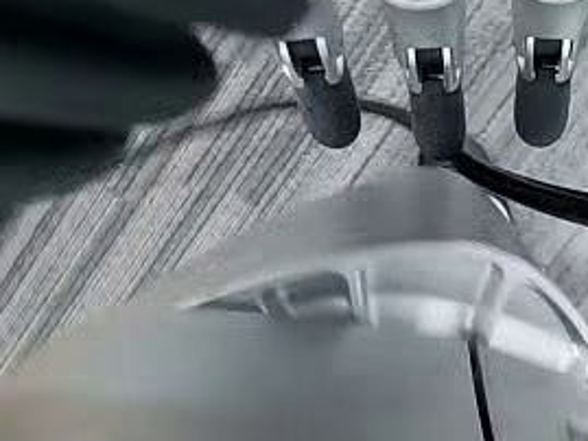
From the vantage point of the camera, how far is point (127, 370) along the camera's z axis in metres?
0.129

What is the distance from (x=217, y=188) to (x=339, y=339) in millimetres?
471

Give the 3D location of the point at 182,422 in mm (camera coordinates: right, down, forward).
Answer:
(-18, 34, 117)

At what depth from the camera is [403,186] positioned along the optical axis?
8.89 inches

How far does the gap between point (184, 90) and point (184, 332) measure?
0.073m

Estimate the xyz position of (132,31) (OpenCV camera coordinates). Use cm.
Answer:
(-1.4, -1.7, 6.7)

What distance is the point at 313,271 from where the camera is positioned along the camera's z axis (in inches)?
6.40

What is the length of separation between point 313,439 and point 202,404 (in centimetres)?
2.0

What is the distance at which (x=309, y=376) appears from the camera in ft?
0.426

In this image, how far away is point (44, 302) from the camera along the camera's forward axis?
0.651 meters

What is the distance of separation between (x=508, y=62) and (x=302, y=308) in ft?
1.464

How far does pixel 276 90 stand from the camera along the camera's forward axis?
586 millimetres

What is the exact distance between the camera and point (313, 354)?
136mm

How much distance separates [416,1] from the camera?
5.84 inches

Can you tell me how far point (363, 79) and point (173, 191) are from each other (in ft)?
0.608

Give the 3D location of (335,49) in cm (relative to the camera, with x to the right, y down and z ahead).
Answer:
(1.1, -4.2, 17.8)

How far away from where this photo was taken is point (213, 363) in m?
0.131
